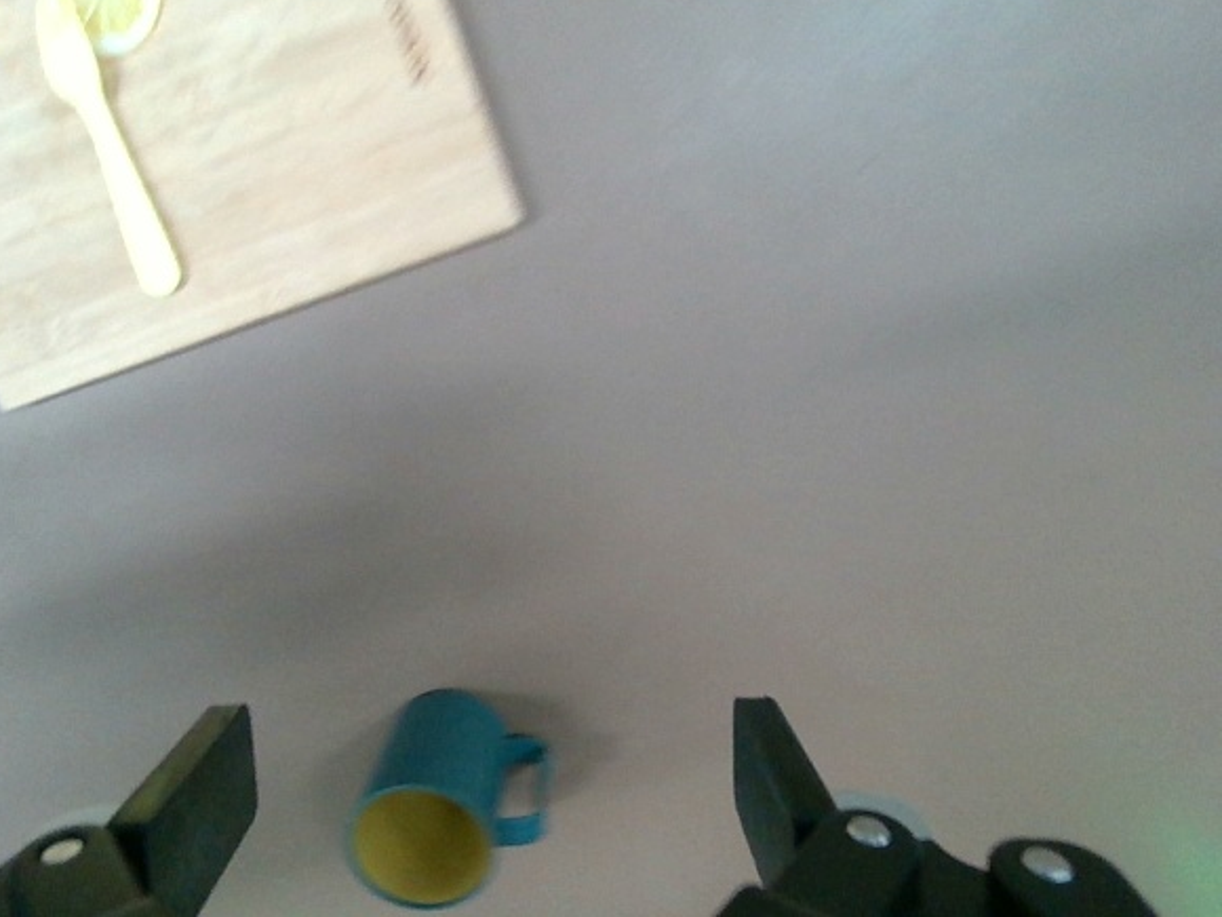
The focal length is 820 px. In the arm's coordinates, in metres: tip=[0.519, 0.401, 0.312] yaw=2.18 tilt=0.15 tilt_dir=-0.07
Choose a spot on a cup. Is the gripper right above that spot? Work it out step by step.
Cup: at (428, 823)
Spot straight below the gripper: (578, 394)
Gap right in the image ≈ -0.085 m
Gap up in the image ≈ -0.237 m
Image right, in the arm's axes = (cos(yaw), sin(yaw)) = (cos(2.18), sin(2.18)) = (-0.572, 0.820)
Image up, in the arm's axes = (-sin(yaw), cos(yaw)) = (-0.820, -0.572)
Move = gap right * image right + gap up * image up = -0.085 * (-0.572, 0.820) + (-0.237) * (-0.820, -0.572) = (0.243, 0.066) m
New position = tip + move = (0.519, 0.401) + (0.243, 0.066) = (0.762, 0.467) m
Distance to move = sqrt(0.243^2 + 0.066^2) = 0.252 m
Lined up (within 0.02 m)? 0.252 >= 0.02, so no
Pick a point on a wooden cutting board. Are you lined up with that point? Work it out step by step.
Wooden cutting board: at (302, 114)
Spot straight below the gripper: (578, 394)
Gap right in the image ≈ -0.140 m
Gap up in the image ≈ 0.152 m
Image right, in the arm's axes = (cos(yaw), sin(yaw)) = (cos(2.18), sin(2.18)) = (-0.572, 0.820)
Image up, in the arm's axes = (-sin(yaw), cos(yaw)) = (-0.820, -0.572)
Move = gap right * image right + gap up * image up = -0.140 * (-0.572, 0.820) + 0.152 * (-0.820, -0.572) = (-0.045, -0.202) m
New position = tip + move = (0.519, 0.401) + (-0.045, -0.202) = (0.474, 0.199) m
Distance to move = sqrt((-0.045)^2 + (-0.202)^2) = 0.207 m
Lined up (within 0.02 m)? 0.207 >= 0.02, so no
